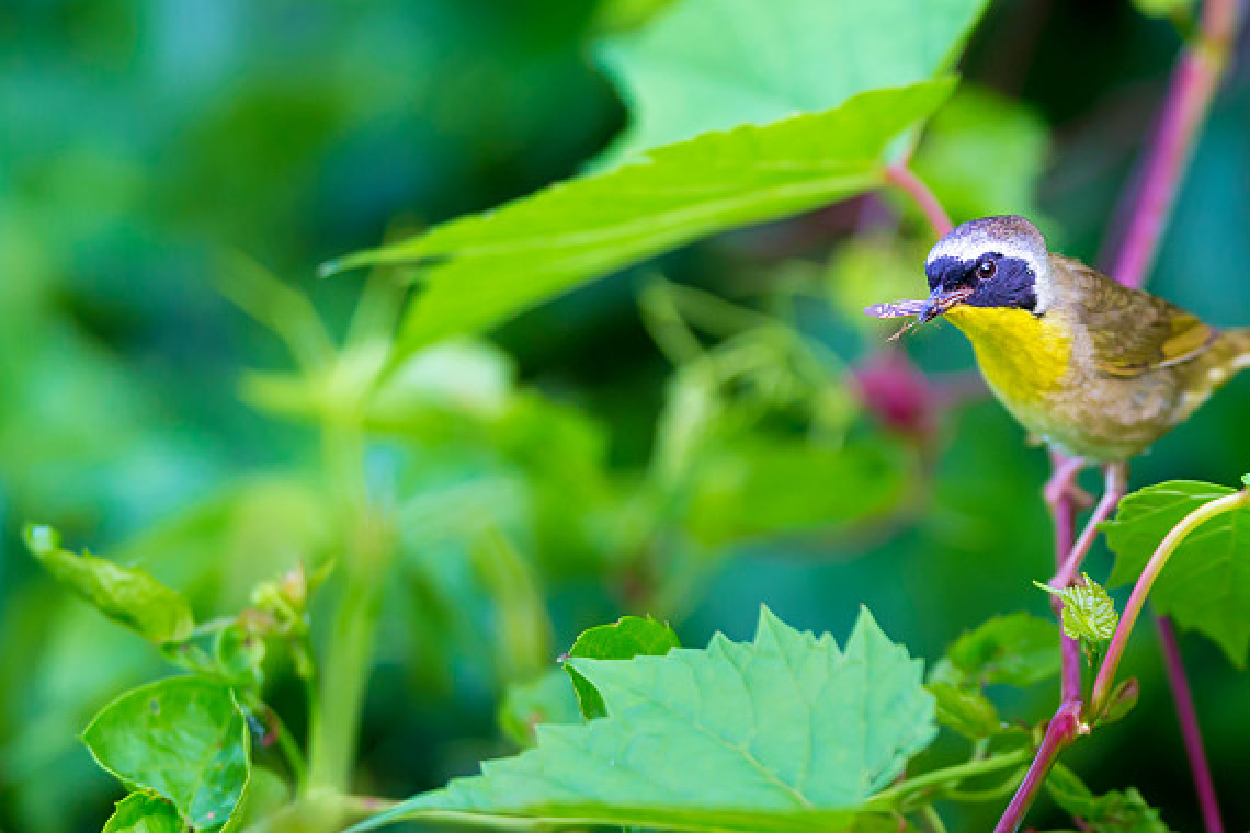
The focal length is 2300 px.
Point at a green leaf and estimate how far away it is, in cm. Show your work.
Position in the image: (645, 211)
Edges: (338, 264), (952, 84)
Size in the image = sqrt((952 - 338)**2 + (264 - 84)**2) = 640 px
Real size ~ 15.0 cm
Depth = focal length * real size / size in the image = 2300 * 15.0 / 640 = 53.9 cm
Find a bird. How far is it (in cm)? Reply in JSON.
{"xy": [1086, 347], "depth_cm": 52.1}
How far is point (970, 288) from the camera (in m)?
0.50
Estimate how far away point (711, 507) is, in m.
0.68
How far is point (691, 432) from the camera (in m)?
0.69
